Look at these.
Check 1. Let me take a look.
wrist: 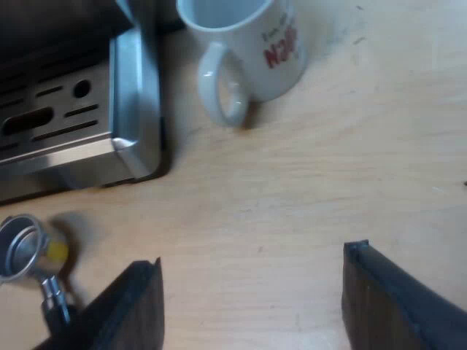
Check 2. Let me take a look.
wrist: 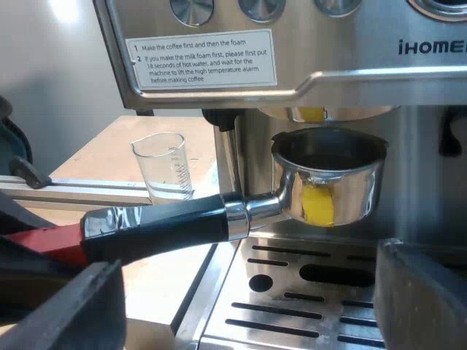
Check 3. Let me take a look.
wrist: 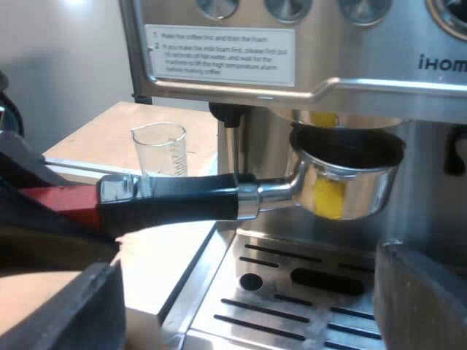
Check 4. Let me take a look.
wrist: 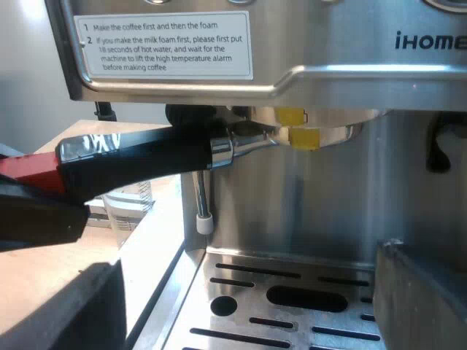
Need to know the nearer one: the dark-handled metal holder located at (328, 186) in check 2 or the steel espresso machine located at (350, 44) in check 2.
steel espresso machine
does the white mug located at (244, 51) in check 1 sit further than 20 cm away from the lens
yes
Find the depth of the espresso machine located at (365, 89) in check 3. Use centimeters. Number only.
19.3
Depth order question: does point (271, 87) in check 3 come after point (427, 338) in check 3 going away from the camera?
yes
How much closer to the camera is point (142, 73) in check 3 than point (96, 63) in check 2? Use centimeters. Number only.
99.2
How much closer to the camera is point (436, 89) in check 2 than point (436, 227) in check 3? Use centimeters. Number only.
15.5
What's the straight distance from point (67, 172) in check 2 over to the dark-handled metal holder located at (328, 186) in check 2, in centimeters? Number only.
53.6
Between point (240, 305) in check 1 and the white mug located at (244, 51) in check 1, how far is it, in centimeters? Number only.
19.2
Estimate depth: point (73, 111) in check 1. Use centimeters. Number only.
38.6
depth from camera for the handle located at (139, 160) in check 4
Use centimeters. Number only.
22.2
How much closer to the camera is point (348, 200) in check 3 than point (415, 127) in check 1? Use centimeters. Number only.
11.3
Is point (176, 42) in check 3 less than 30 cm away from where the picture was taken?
yes
